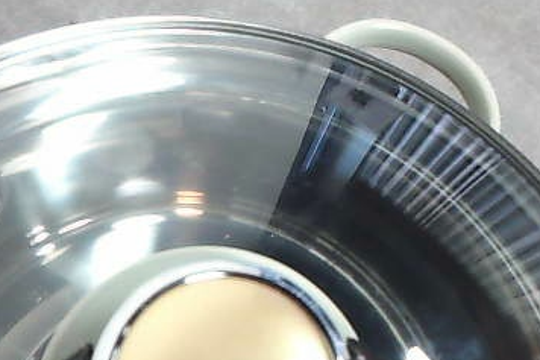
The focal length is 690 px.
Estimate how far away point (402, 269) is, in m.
0.247
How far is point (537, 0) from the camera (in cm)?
42.0
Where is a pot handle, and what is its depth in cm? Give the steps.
Position in the image: (399, 35)
Endpoints: (355, 21), (496, 98)
Apparent size = sqrt((496 - 355)^2 + (98 - 21)^2) = 161 px
Physical size: about 5.6 cm
Depth = focal length * physical size / apparent size = 690 * 5.6 / 161 = 24.0 cm
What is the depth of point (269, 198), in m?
0.255
